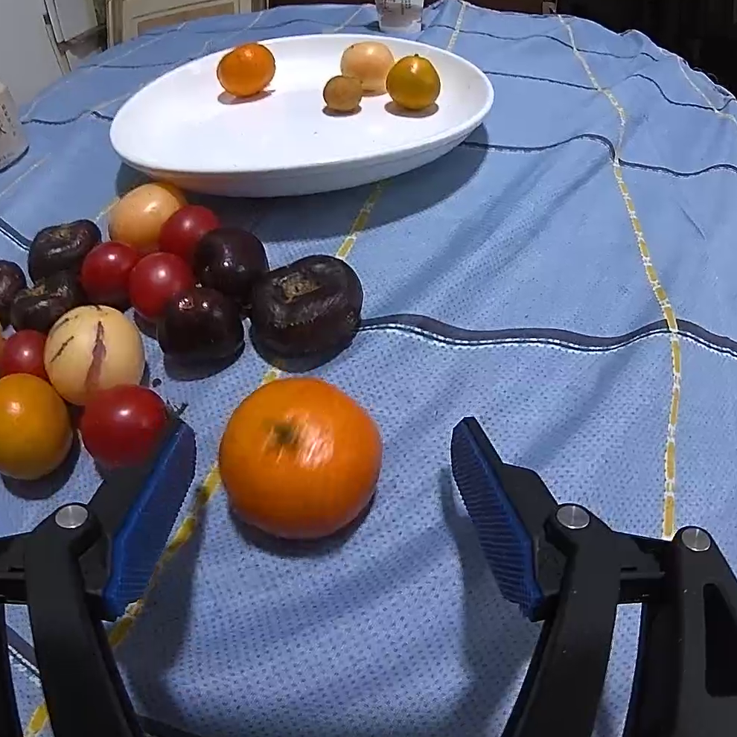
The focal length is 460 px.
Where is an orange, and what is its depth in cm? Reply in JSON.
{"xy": [299, 450], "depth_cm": 10.9}
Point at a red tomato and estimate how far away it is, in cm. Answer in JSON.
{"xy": [121, 423], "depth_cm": 12.9}
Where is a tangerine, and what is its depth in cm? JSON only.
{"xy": [246, 71], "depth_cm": 31.3}
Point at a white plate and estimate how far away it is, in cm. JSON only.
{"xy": [187, 135], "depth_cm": 30.2}
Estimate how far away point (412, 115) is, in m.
0.29
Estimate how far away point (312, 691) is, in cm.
8.7
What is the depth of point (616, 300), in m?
0.17
